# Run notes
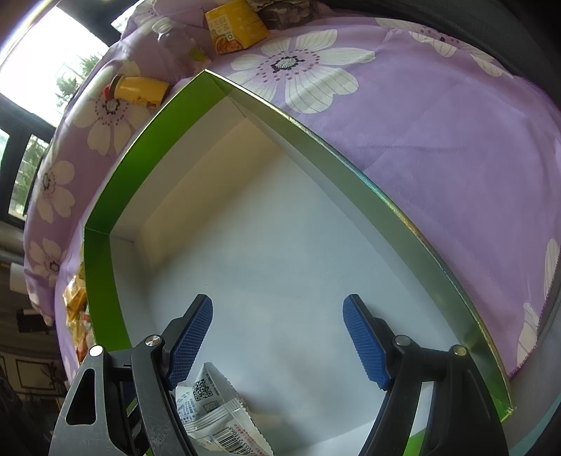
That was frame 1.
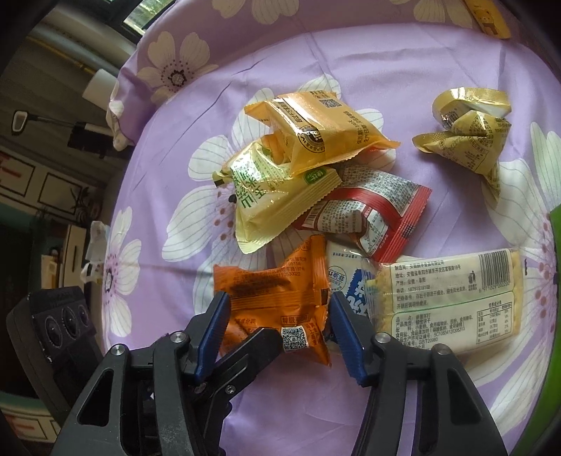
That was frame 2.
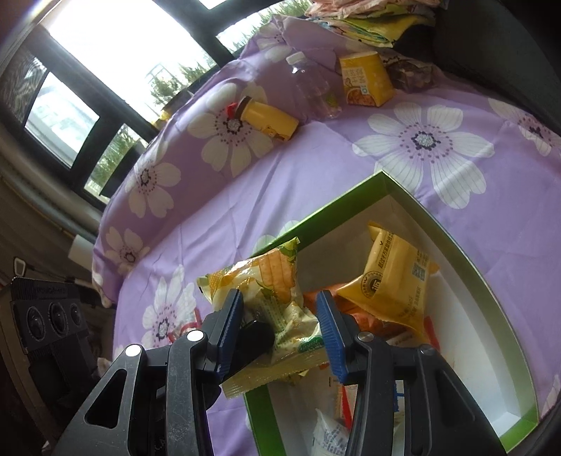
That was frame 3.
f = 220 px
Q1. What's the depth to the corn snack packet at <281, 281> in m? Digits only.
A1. 0.124

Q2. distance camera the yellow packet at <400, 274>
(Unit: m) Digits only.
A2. 0.151

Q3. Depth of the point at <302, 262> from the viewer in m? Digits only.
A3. 0.251

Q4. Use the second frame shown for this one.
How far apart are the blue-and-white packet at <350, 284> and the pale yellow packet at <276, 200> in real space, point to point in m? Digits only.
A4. 0.070

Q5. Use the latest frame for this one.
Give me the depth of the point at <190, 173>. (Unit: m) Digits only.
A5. 0.526

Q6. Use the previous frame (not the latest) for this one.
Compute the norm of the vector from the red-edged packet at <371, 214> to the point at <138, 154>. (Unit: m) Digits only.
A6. 0.438

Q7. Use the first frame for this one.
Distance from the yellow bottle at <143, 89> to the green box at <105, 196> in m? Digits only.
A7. 0.317

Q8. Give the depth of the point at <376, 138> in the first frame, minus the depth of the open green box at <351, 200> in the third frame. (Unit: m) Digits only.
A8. -0.052

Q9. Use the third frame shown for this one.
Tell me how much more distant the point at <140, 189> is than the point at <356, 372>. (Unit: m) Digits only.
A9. 0.472

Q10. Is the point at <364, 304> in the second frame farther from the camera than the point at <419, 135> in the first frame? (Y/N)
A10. N

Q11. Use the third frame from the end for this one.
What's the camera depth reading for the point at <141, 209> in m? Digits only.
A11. 0.199

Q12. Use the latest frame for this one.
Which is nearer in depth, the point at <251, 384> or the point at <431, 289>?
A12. point at <251, 384>

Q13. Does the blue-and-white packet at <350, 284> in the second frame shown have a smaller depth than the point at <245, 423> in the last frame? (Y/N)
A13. Y

